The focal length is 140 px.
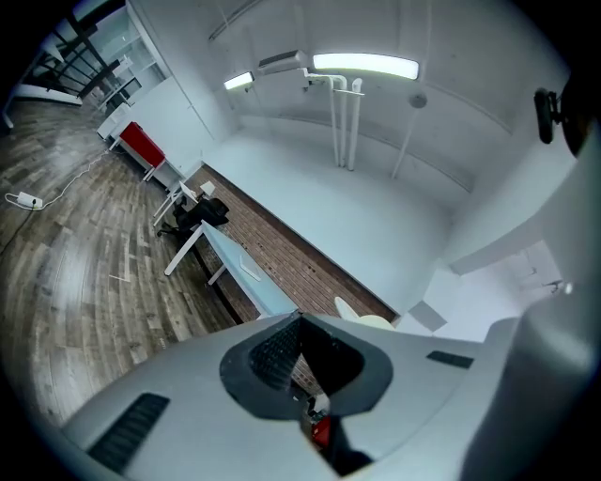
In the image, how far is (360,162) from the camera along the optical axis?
217.6 cm

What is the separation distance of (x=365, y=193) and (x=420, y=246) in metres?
1.028

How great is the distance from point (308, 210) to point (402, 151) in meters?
1.555

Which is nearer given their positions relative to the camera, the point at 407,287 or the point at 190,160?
the point at 407,287

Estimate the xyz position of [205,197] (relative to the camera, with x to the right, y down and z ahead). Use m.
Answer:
(-1.586, -0.735, 2.049)

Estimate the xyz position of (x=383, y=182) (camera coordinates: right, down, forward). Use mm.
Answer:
(1282, -915, 1919)

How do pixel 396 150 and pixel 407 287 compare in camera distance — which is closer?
pixel 407 287

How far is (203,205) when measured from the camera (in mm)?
1678

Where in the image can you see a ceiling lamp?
(364, 65)

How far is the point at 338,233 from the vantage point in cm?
174.2

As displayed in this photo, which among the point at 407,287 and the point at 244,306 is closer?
the point at 407,287

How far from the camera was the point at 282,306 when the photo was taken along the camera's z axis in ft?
3.701

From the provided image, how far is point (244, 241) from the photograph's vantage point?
2137 millimetres

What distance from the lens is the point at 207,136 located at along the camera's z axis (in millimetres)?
3363

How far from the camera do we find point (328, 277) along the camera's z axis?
1.687 meters

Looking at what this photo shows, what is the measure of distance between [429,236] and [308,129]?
2806 millimetres

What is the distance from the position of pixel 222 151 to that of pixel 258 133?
3.910 feet

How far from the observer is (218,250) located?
115.2cm
